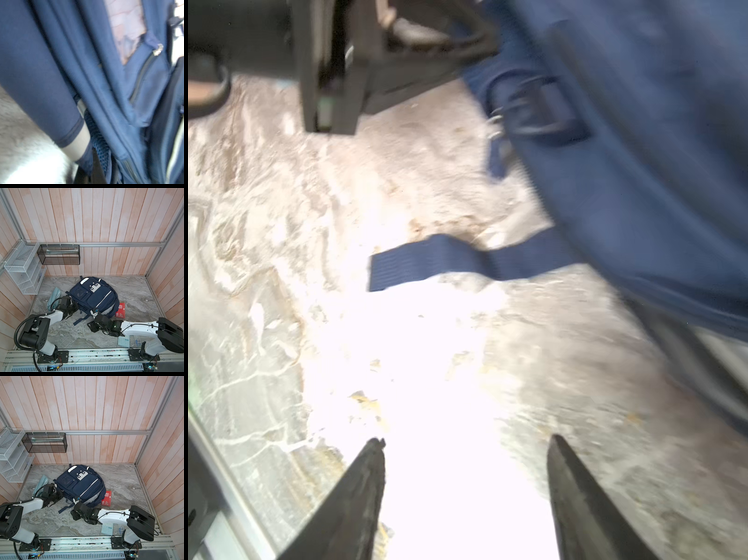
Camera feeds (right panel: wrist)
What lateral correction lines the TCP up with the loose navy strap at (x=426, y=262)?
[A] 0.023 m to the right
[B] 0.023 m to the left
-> B
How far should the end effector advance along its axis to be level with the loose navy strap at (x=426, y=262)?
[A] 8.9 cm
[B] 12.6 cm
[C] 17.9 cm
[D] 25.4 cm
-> B
